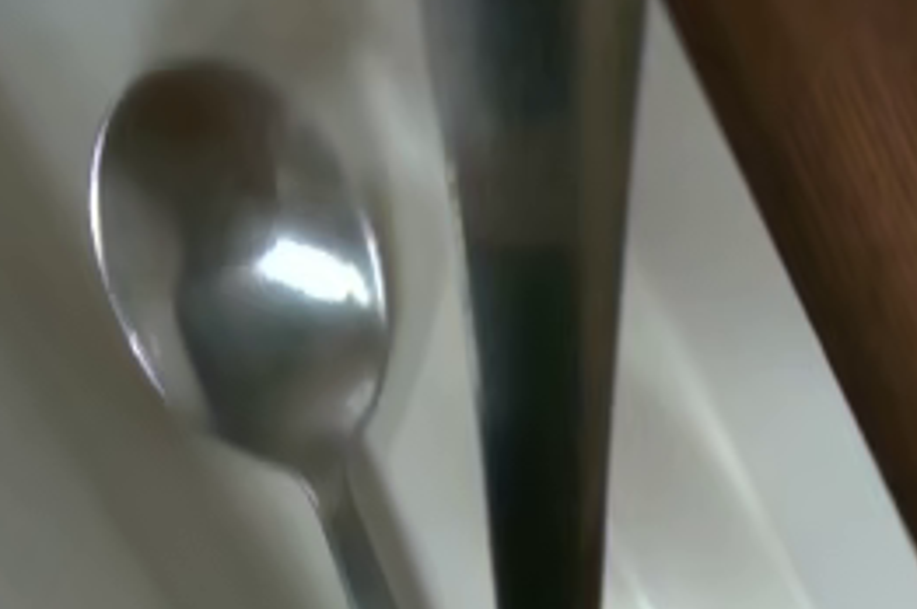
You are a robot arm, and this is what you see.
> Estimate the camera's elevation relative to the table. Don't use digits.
twenty-one centimetres
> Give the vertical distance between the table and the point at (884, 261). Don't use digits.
zero centimetres
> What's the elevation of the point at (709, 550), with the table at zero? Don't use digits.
two centimetres
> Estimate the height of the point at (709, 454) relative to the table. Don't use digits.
two centimetres
